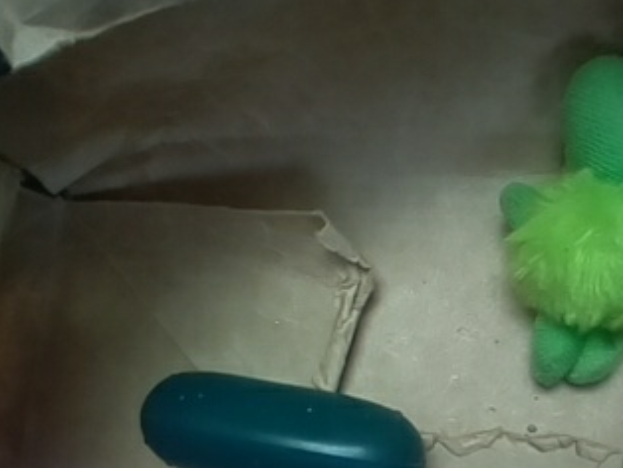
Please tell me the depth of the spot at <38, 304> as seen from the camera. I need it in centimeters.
19.3 centimetres

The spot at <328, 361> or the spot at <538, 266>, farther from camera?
The spot at <328, 361>

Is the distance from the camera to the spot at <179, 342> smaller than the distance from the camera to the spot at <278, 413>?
No

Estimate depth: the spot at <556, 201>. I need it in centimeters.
14.3 centimetres

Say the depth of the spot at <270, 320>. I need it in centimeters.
17.7 centimetres

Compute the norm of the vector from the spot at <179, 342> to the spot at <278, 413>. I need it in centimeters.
4.6 centimetres

